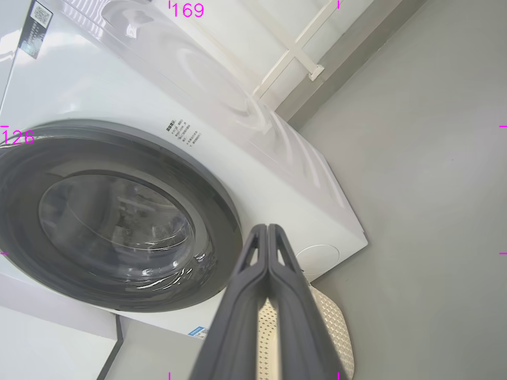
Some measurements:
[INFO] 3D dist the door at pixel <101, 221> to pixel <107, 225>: 0.5 inches
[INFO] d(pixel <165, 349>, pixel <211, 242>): 36.5 inches
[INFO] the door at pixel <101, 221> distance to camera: 20.6 inches
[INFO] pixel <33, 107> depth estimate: 14.8 inches
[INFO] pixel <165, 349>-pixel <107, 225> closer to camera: pixel <107, 225>
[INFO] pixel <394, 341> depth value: 17.3 inches
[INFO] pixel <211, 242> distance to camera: 19.8 inches
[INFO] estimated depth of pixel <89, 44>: 13.3 inches
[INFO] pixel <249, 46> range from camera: 49.5 inches
